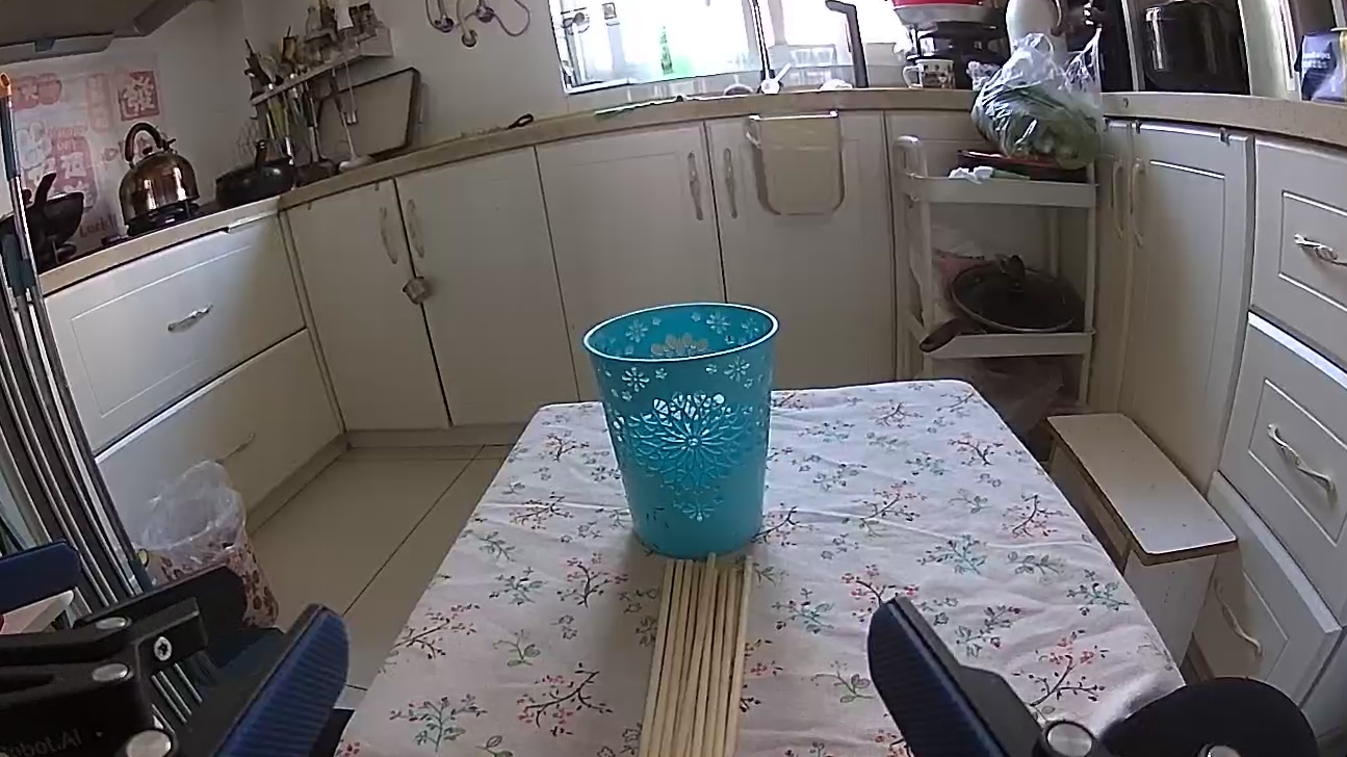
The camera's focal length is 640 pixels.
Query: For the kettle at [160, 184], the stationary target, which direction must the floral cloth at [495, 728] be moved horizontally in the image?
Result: left
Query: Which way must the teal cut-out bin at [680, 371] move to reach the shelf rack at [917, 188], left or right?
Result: right
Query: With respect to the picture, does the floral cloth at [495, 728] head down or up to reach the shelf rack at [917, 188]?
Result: up
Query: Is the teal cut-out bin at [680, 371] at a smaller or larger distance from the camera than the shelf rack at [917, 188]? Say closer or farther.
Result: closer
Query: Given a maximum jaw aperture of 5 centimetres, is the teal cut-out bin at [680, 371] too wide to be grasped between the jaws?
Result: yes
